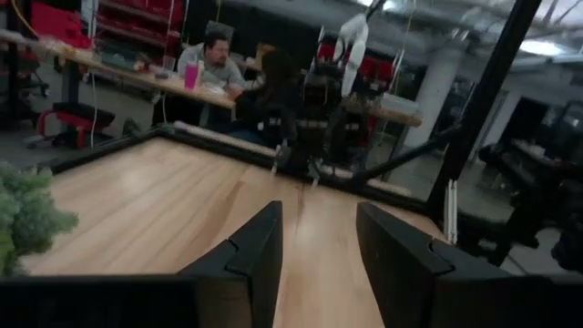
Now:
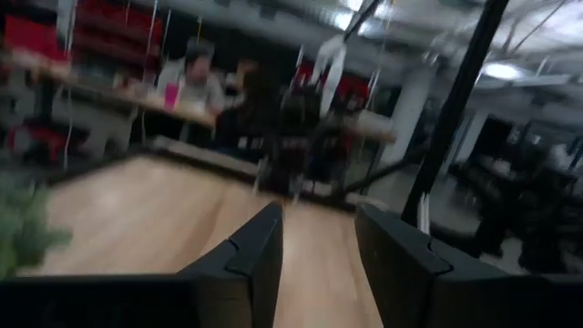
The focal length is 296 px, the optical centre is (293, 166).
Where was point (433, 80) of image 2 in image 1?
[462, 59]
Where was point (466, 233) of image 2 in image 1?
[497, 221]
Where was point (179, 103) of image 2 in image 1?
[199, 86]
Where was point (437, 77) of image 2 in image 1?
[467, 56]
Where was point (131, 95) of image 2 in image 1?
[152, 78]
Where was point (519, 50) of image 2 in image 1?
[560, 24]
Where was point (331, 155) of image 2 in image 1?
[351, 138]
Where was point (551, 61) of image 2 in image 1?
out of view
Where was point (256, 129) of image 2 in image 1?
[274, 114]
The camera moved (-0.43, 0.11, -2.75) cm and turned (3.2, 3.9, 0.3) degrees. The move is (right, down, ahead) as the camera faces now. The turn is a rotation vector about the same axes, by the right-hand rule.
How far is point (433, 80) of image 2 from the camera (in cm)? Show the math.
In image 1: (462, 59)
Lens distortion: small
Corrected for the turn = (462, 59) rotated by (-3.2, -3.9, -0.3) degrees = (433, 80)
Parallax in x = 433 - 433 = 0 px, too small to triangulate
Estimated depth ≈ 470.4 cm
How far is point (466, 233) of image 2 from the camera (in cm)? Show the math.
In image 1: (497, 221)
Lens distortion: small
Corrected for the turn = (497, 221) rotated by (-3.2, -3.9, -0.3) degrees = (471, 235)
Parallax in x = 471 - 466 = 5 px, too small to triangulate
Estimated depth ≈ 81.0 cm
